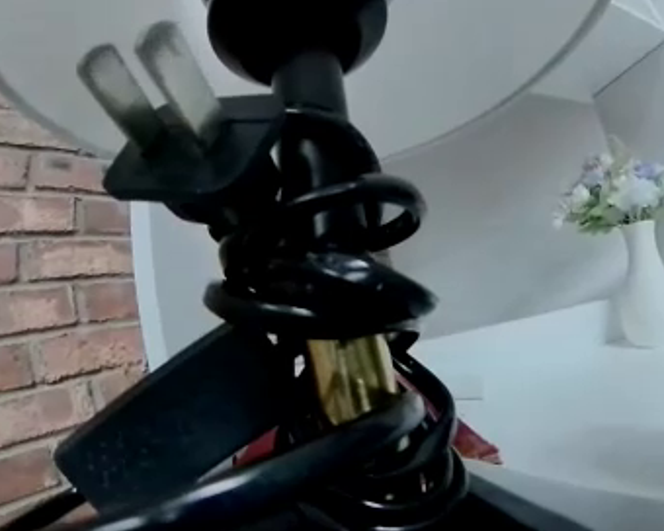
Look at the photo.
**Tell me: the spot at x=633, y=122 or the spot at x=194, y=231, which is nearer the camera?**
spot at x=194, y=231

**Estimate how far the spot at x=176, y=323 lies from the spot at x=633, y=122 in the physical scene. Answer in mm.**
739

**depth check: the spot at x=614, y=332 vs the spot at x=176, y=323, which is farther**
spot at x=614, y=332

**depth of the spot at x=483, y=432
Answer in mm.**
229

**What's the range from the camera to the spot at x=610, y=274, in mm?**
475

